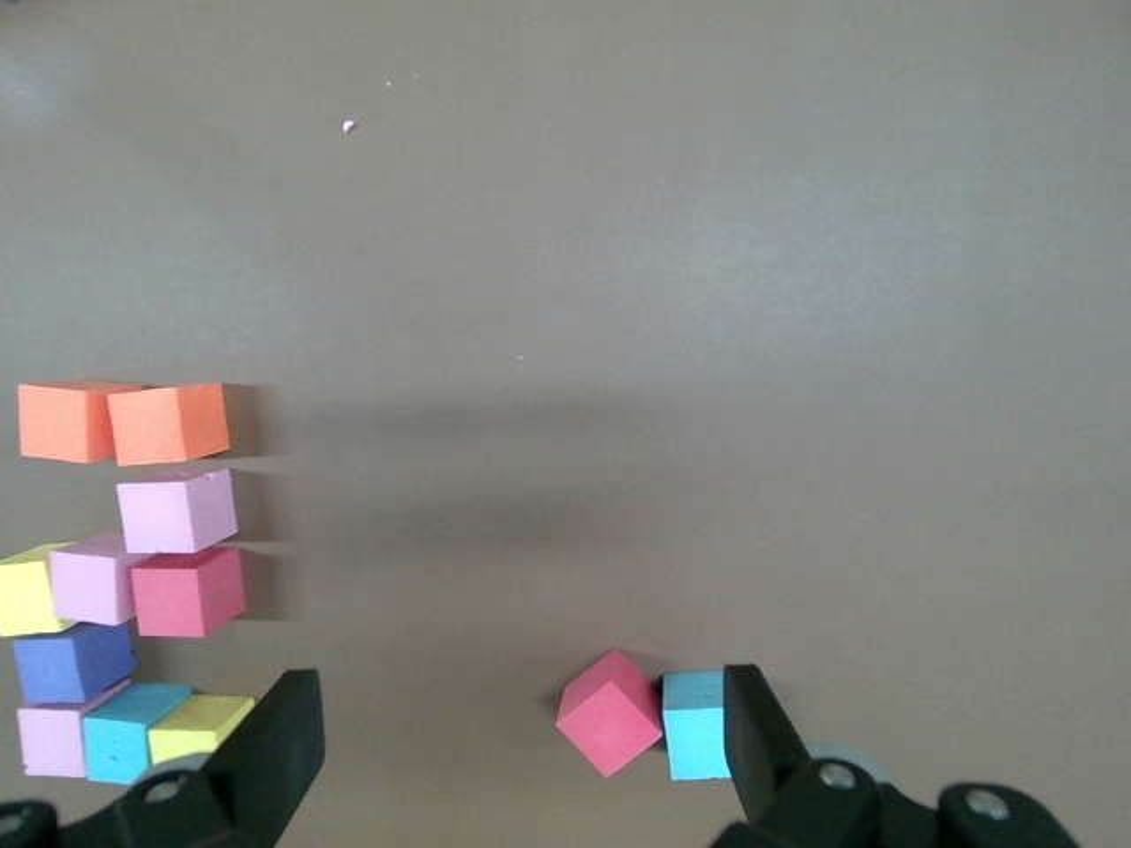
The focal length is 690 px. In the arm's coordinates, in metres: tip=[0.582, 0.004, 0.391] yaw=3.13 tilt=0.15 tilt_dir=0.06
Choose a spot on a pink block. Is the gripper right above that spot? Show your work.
Pink block: at (610, 716)
Where the gripper would land: (626, 438)
Gap right in the image ~ -0.010 m
Gap up in the image ~ -0.209 m
Image right, in the arm's axes = (cos(yaw), sin(yaw)) = (cos(3.13), sin(3.13)) = (-1.000, 0.012)
Image up, in the arm's axes = (-sin(yaw), cos(yaw)) = (-0.012, -1.000)
Move = gap right * image right + gap up * image up = -0.010 * (-1.000, 0.012) + (-0.209) * (-0.012, -1.000) = (0.013, 0.209) m
Target = tip + move = (0.582, 0.004) + (0.013, 0.209) = (0.595, 0.213) m
Length of the move = sqrt(0.013**2 + 0.209**2) = 0.209 m
Lined up (within 0.02 m)? 0.209 >= 0.02, so no
